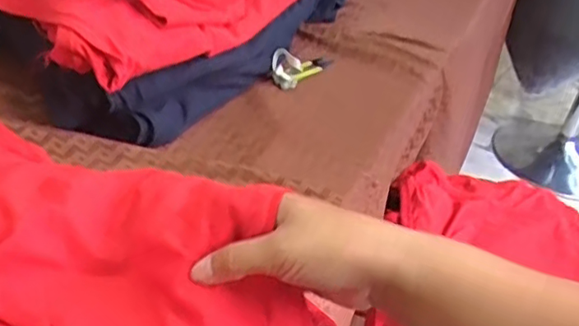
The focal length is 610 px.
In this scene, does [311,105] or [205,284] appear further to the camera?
[311,105]

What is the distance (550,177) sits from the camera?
1896mm

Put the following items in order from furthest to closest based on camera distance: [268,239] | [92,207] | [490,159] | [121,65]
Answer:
[490,159], [121,65], [92,207], [268,239]

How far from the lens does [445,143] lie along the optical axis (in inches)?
42.05

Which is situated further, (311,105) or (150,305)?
(311,105)

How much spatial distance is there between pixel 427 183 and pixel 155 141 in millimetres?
470

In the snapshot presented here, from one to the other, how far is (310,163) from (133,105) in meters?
0.175

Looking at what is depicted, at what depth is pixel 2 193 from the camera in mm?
417

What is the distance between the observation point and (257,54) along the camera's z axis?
2.307 feet

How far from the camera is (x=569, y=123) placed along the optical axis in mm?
2295

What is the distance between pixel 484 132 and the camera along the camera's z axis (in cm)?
212.0

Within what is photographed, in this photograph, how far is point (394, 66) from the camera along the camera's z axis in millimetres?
829

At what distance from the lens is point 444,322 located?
1.104ft

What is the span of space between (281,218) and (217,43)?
0.338 metres

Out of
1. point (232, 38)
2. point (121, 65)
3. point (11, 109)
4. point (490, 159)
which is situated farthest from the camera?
point (490, 159)

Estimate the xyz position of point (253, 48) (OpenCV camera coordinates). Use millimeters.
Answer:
(-40, -128, 693)

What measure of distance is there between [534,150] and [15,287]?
1.913 meters

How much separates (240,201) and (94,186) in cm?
13.8

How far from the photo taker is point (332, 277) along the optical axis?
1.099 feet

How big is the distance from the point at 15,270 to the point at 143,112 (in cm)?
22.5

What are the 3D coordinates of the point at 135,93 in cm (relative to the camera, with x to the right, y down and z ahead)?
(-14.5, -6.5, 57.8)

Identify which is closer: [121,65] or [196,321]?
[196,321]

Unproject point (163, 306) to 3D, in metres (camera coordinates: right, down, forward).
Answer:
(-0.073, 0.083, 0.356)
